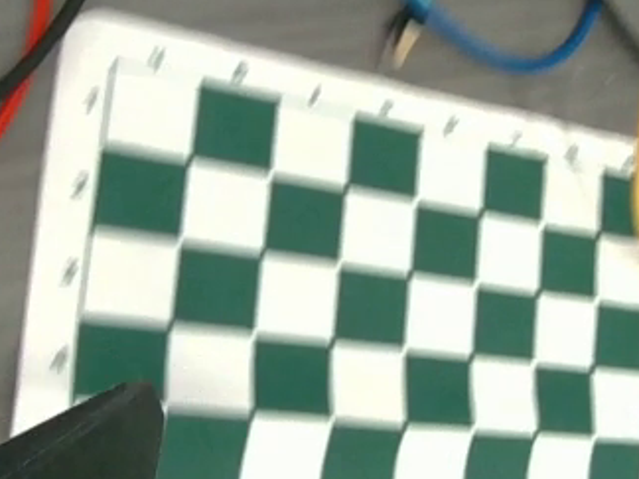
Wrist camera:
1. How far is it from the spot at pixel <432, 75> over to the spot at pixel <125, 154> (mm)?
160 mm
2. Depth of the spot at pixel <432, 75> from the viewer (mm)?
441 mm
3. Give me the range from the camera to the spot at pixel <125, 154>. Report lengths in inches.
15.1 in
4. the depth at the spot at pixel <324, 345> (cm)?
39.7 cm
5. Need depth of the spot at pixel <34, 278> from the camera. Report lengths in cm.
36.3 cm
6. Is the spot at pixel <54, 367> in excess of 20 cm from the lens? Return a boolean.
true
